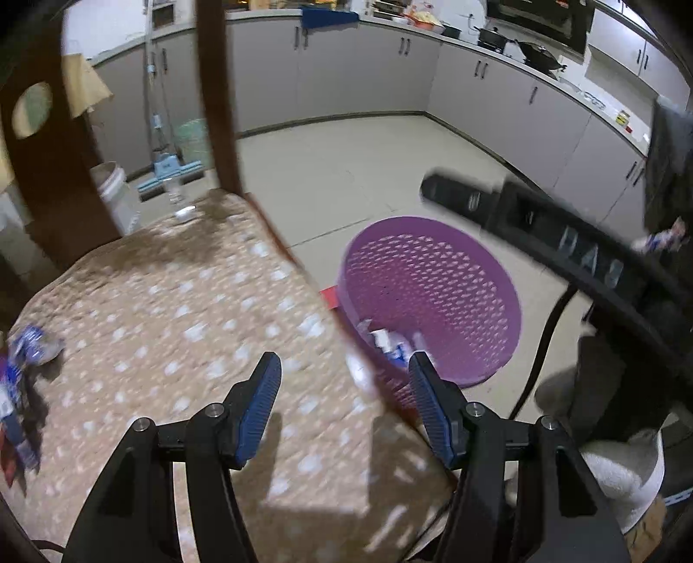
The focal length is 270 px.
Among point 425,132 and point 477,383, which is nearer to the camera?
point 477,383

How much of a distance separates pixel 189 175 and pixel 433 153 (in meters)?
1.339

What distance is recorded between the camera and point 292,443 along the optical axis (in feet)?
0.499

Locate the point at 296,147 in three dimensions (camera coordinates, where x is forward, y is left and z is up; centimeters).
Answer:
(123.9, 25.1, 73.7)

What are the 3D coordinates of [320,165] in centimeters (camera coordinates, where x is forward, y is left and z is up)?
(114.2, 11.2, 56.8)

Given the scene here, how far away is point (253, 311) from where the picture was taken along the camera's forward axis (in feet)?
0.681

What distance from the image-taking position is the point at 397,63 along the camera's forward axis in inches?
52.06

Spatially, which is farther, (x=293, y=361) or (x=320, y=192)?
(x=320, y=192)

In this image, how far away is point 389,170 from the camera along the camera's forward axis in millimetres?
1183

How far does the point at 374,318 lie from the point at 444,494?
13.07 inches

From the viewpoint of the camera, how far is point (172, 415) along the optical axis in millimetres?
151

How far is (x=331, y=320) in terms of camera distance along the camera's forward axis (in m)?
0.213

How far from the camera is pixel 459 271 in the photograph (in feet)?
1.139

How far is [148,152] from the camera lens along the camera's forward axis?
0.959 m

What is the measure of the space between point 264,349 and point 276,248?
0.338 feet

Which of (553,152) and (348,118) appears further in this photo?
(348,118)

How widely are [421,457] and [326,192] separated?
1017mm

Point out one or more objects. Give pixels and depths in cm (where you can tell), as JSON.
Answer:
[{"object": "grey cabinets", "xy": [347, 74], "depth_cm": 125.8}, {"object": "white bucket", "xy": [115, 191]}, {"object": "purple mesh basket", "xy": [459, 299]}, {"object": "mop", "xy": [169, 173], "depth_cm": 92.1}]
